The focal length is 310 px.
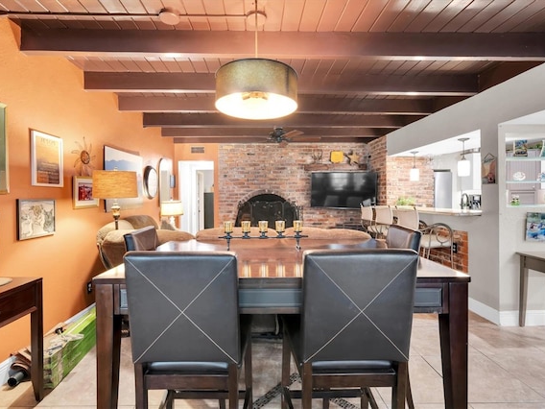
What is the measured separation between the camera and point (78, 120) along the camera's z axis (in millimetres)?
3051

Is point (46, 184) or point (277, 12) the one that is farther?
point (46, 184)

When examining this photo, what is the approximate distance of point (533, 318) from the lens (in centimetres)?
296

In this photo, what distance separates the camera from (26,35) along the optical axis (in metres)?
2.26

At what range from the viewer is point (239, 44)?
233cm

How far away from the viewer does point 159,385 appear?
1272 millimetres

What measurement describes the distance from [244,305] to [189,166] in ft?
19.1

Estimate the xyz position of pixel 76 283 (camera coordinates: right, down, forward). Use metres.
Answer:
(-1.85, 0.75, 2.97)

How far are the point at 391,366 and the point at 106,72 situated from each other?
11.2 feet

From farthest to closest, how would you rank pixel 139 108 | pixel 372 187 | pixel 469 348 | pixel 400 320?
pixel 372 187 > pixel 139 108 > pixel 469 348 > pixel 400 320

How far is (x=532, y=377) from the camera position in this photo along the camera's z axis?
2135mm

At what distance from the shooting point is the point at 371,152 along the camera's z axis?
20.6 feet

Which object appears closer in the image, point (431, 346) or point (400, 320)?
point (400, 320)

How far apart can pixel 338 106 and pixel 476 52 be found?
172cm

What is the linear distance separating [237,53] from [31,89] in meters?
1.59

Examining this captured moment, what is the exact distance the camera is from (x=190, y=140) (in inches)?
243

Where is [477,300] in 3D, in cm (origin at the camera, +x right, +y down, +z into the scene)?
(215, 101, 329)

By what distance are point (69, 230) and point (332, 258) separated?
2677 mm

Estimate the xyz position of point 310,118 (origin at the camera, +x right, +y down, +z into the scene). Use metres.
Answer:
(0.55, -1.25, 4.56)

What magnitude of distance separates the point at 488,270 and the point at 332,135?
324 cm

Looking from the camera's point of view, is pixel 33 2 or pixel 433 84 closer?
pixel 33 2

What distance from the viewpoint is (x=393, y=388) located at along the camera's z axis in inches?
50.9

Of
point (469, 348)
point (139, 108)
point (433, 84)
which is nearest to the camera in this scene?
point (469, 348)
